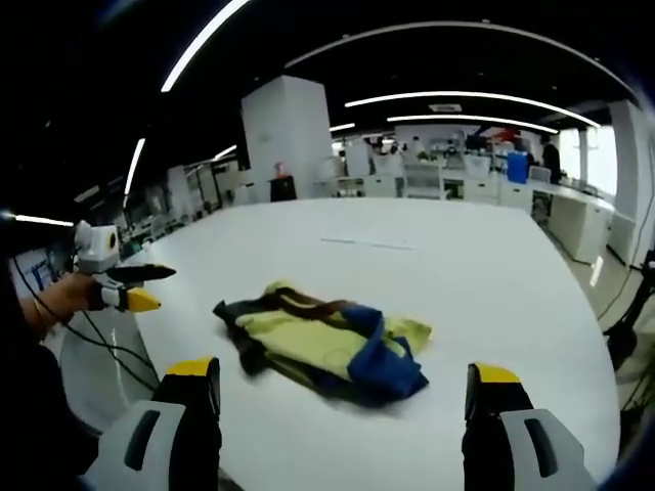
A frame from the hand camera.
1. Need depth of the point at [259, 101] from the camera. (in cm) Number only.
246.0
2. Length of the straight line joining the point at [367, 299] and the point at [349, 187]? (in cm) Number only.
267.7
3. Between the point at [382, 261] and the point at [325, 282], how far is it? (in cm) Number only.
14.4
4. Please tell me the depth of the point at [367, 299] as seen from the camera. (in cm) Number only.
37.5
5. what is distance of the point at [325, 282] to the camera
(in cm) Number only.
44.2
6. whats closer to the camera the point at [493, 215] or the point at [421, 263]
point at [421, 263]
7. Find the depth of the point at [349, 187]. (in cm) Number only.
281.9
8. What distance is there between the point at [421, 263] and the point at [259, 101]? (in cm) Number only.
346.7
